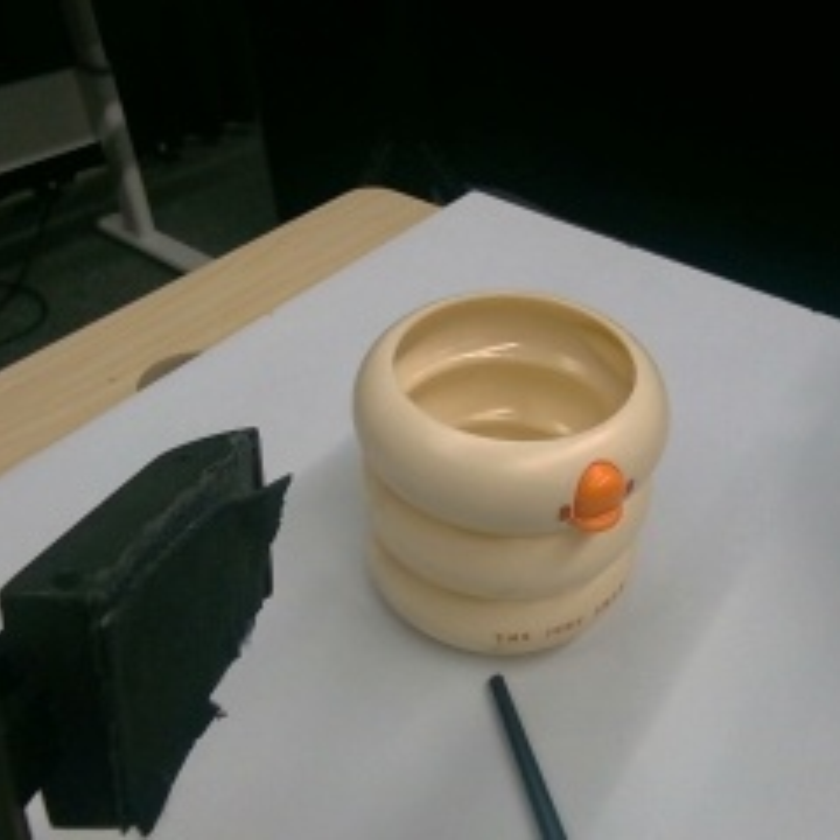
| max dimension of the cream holder @ (509, 397) (centimetres) | 12.4 |
| width (the cream holder @ (509, 397)) (centimetres) | 8.8 |
| the small orange knob z-depth (centimetres) | 21.7 |
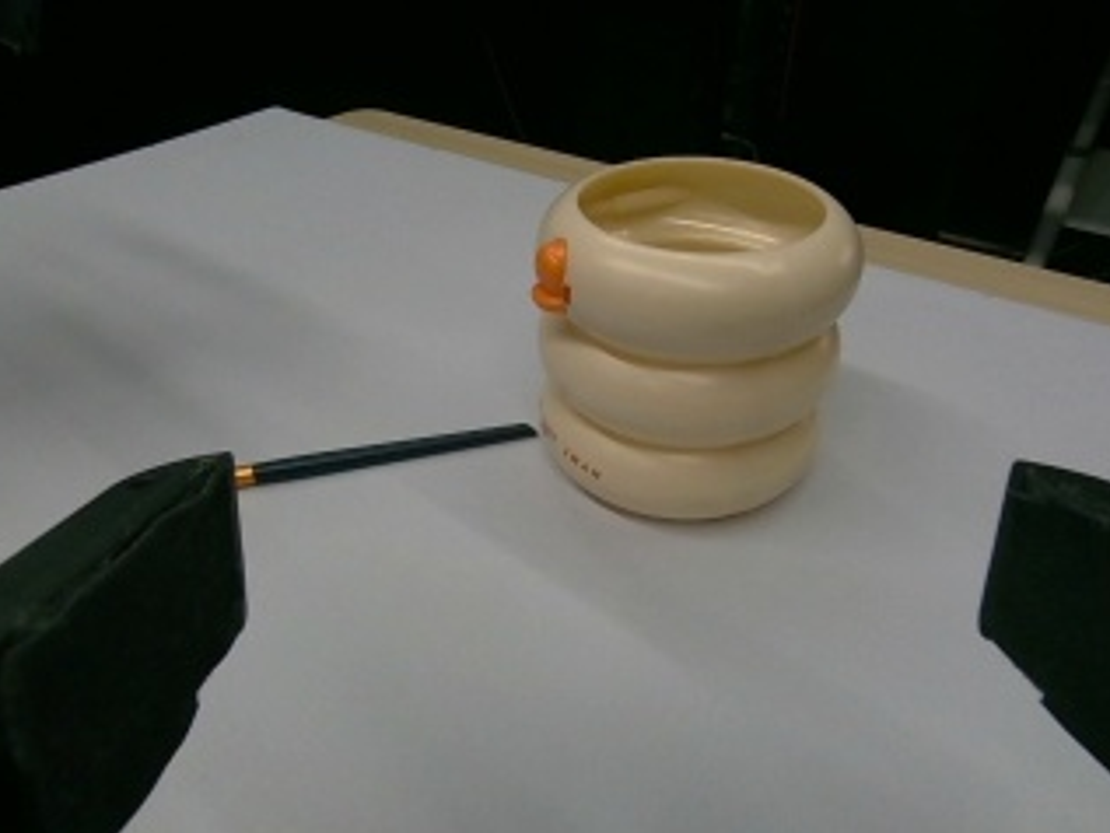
| the pencil z-depth (centimetres) | 29.0 |
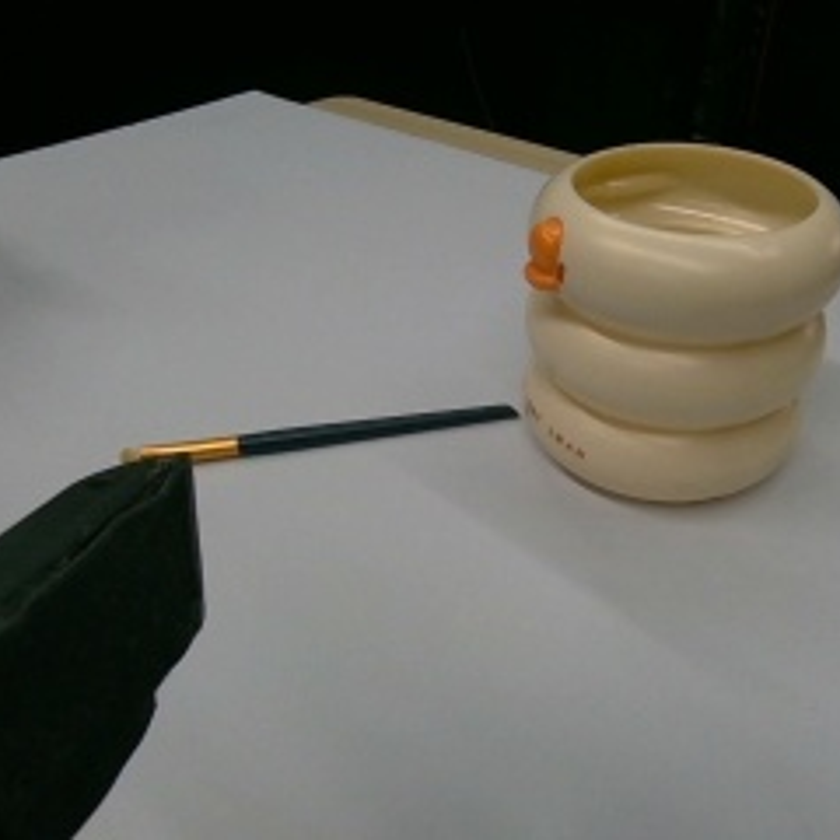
| the cream holder @ (691, 243) z-depth (centimetres) | 21.0 |
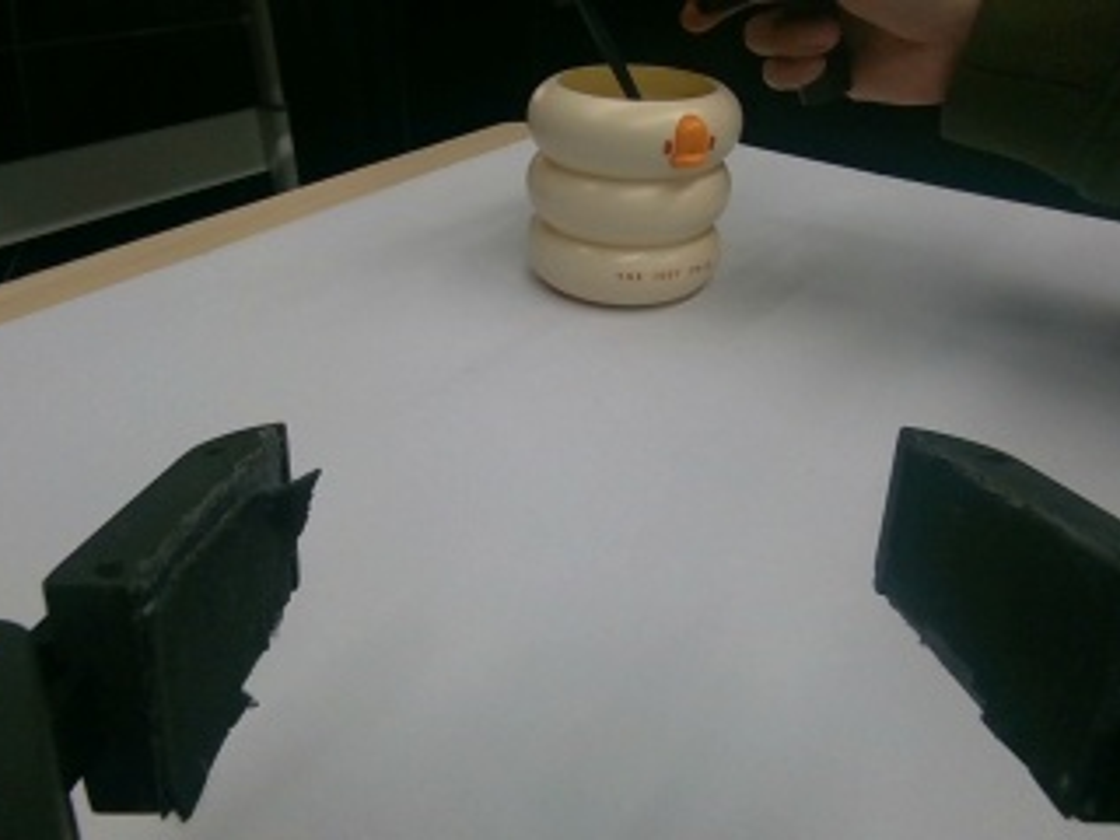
| the cream holder @ (628, 173) z-depth (centimetres) | 34.1 |
